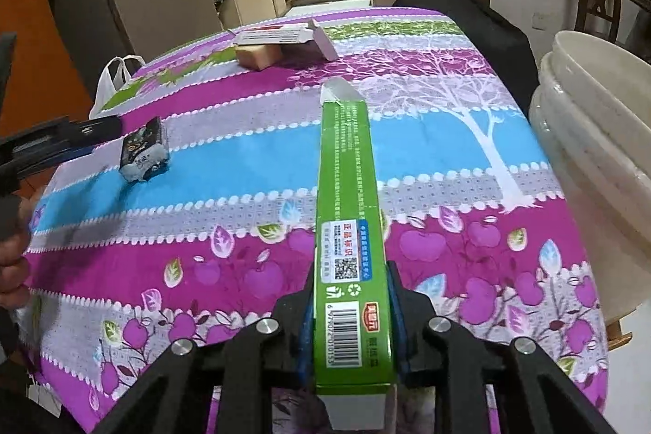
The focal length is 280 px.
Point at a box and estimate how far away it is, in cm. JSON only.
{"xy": [354, 365], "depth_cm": 7.6}
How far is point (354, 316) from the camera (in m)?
0.086
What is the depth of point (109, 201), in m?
0.183
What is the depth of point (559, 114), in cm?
14.3
